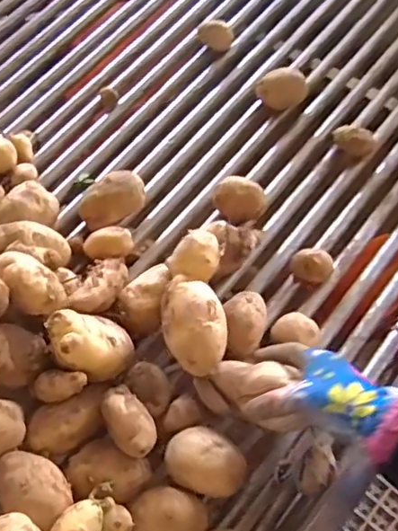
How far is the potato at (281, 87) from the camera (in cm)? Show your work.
Edge pixels: (254, 88), (308, 88)
Physical span ≈ 7.9 cm
Apparent span = 308 - 254 = 54 px
Focal length ≈ 560 px
Distance from the camera = focal length * physical span / apparent span = 560 * 7.9 / 54 = 81.9 cm
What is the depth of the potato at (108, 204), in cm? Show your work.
Edge pixels: (80, 217), (143, 182)
Physical span ≈ 9.5 cm
Apparent span = sqrt((143 - 80)^2 + (217 - 182)^2) = 72 px
Distance from the camera = focal length * physical span / apparent span = 560 * 9.5 / 72 = 73.9 cm
